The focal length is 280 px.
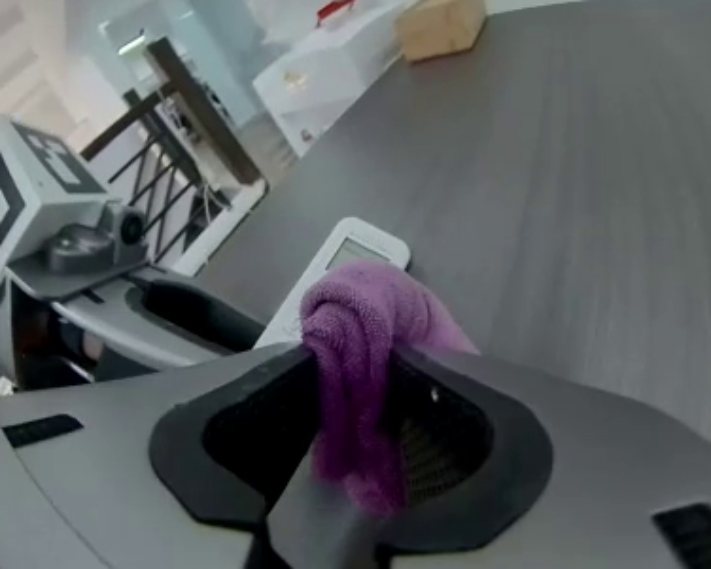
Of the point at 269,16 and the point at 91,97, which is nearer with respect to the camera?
the point at 269,16

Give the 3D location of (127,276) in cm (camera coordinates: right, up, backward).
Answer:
(-12.6, -0.3, -13.6)

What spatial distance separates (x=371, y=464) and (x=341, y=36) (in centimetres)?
56.5

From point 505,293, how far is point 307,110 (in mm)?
559

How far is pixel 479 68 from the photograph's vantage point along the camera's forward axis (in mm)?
278

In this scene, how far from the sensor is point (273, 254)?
0.244 metres

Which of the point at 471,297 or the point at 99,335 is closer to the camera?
the point at 99,335

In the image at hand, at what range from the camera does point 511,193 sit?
0.168 meters

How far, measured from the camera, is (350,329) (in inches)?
4.26

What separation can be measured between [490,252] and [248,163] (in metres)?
2.074

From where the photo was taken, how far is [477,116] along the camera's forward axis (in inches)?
8.94

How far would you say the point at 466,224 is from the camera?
0.174 meters

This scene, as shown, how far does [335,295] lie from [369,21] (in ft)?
1.803

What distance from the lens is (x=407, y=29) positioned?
32.9cm

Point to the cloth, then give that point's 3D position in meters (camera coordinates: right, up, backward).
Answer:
(360, 348), at (0.002, -0.024, -0.109)

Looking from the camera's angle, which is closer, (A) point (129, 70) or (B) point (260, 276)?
(B) point (260, 276)

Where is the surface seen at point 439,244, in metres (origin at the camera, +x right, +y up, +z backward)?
(0.053, 0.024, -0.175)

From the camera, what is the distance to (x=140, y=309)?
11.7cm
